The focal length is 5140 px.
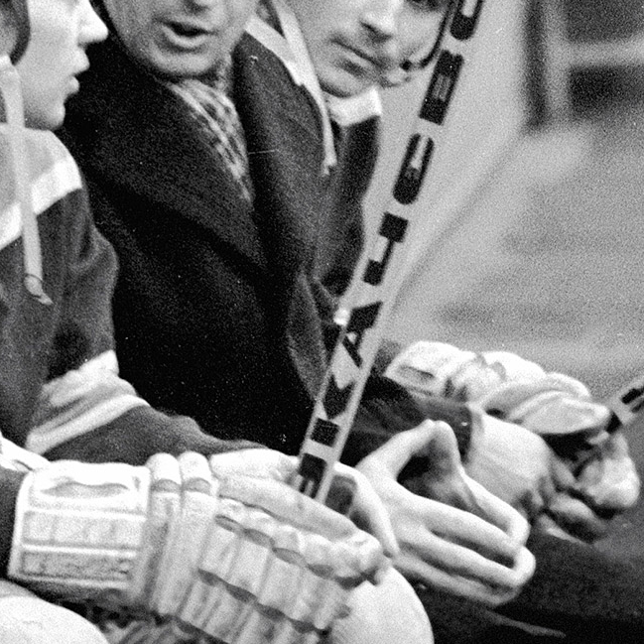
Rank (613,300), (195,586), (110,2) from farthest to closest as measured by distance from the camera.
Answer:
(613,300) > (110,2) > (195,586)

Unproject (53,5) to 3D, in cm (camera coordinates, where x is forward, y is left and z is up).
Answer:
(451, 24, 28)

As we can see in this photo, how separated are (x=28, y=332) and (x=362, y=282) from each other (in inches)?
12.1

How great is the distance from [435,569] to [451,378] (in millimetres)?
1166

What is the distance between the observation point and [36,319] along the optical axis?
4668mm

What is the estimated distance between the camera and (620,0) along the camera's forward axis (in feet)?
71.2

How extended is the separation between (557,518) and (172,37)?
101 centimetres

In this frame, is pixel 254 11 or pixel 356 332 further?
pixel 254 11

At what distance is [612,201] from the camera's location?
57.9ft

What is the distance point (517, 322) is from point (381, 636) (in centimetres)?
917

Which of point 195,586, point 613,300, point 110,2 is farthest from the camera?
point 613,300

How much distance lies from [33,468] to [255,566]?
0.24 metres

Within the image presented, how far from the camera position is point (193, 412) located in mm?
5304

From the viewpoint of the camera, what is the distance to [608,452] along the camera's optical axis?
19.1 ft

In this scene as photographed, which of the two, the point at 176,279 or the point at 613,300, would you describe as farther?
the point at 613,300

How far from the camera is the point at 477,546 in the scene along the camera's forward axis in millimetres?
4926

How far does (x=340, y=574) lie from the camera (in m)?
4.19

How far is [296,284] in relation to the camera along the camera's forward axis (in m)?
5.32

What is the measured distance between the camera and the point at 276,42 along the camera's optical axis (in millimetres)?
5596

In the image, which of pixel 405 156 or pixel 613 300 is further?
pixel 613 300

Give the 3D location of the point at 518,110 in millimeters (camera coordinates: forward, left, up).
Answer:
(18463, -705, 758)

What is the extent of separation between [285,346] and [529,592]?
21.2 inches

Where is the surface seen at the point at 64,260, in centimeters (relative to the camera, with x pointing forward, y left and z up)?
(482, 24, 6)
